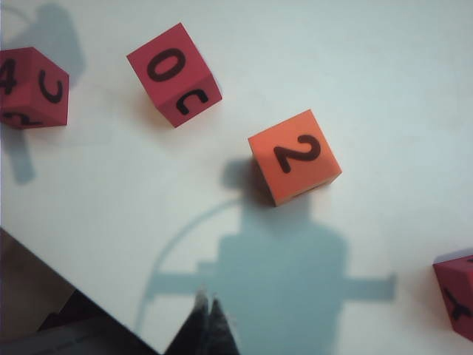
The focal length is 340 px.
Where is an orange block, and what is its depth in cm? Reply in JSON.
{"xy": [293, 154], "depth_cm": 23.9}
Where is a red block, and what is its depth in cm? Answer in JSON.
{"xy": [170, 66], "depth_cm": 26.1}
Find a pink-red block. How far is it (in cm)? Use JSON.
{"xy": [454, 273], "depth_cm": 23.3}
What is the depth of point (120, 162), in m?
0.31
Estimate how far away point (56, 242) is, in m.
0.30
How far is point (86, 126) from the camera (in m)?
0.32
